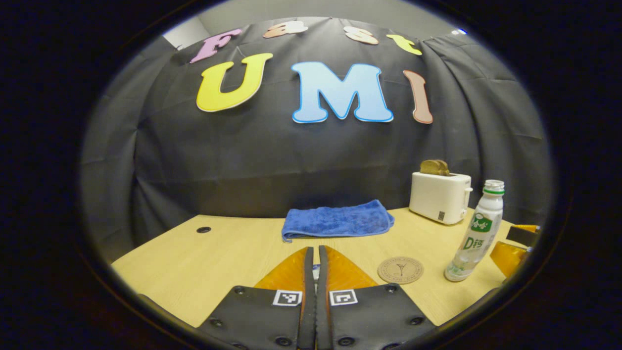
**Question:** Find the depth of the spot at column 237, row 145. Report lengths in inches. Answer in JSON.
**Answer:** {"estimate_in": 21.1}

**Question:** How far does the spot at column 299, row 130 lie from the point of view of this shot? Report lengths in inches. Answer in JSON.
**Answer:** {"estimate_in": 21.5}

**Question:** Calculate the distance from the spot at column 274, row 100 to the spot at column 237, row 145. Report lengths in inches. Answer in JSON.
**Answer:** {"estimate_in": 9.5}

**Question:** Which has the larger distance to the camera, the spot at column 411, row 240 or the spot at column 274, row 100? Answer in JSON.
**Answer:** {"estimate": "spot at column 274, row 100"}

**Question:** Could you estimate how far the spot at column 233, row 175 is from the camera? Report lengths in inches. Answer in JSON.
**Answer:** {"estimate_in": 21.5}

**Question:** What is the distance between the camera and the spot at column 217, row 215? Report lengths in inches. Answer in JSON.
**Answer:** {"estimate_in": 23.0}

